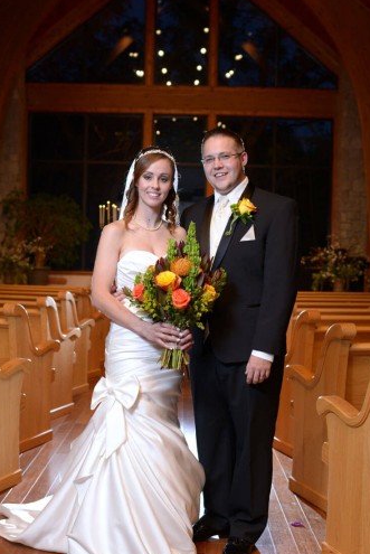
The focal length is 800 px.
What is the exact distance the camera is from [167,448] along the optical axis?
3.18m

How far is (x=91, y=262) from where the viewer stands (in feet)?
47.4

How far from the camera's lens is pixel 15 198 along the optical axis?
45.2 ft

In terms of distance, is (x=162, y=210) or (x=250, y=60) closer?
(x=162, y=210)

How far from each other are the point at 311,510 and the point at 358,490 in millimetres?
1005

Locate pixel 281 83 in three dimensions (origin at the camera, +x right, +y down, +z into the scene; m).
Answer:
(1.75, -3.52, 14.67)

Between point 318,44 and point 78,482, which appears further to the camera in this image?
point 318,44

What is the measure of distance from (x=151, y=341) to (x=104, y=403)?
1.03 feet

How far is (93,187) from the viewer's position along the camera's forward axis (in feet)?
48.0

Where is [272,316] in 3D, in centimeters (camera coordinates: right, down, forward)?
(34, 15, 310)

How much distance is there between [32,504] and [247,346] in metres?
1.26

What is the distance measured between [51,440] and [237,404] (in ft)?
7.73

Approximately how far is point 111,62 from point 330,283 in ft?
18.6

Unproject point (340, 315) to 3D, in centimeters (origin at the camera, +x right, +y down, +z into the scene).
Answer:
(104, 25, 539)

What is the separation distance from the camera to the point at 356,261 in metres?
12.9

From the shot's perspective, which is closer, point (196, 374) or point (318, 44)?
point (196, 374)

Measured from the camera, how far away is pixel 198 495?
3.32m

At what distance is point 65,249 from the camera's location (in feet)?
45.1

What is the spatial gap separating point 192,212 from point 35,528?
1468 mm

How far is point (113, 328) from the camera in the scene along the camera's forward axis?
11.1ft

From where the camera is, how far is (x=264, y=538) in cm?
356
